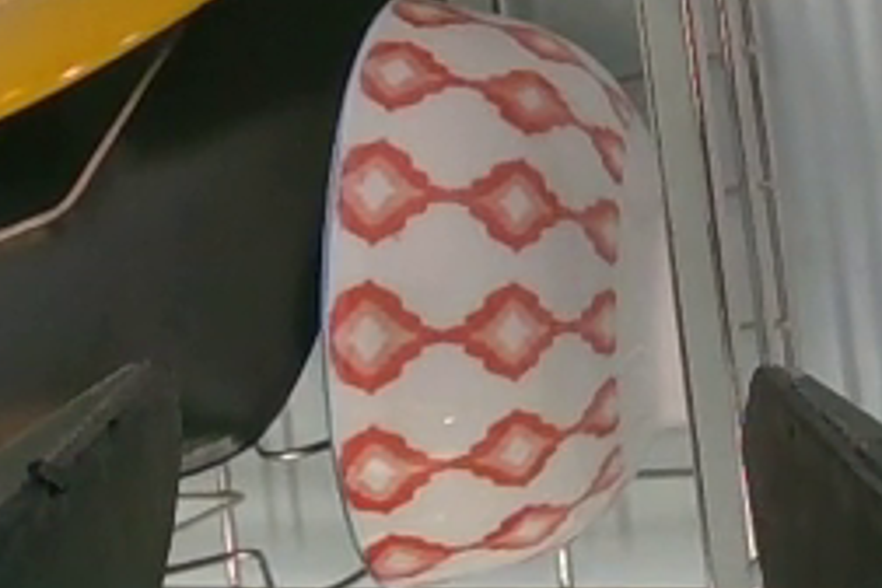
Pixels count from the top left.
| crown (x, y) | No crown in this image. |
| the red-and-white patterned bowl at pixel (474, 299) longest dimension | 97 mm. |
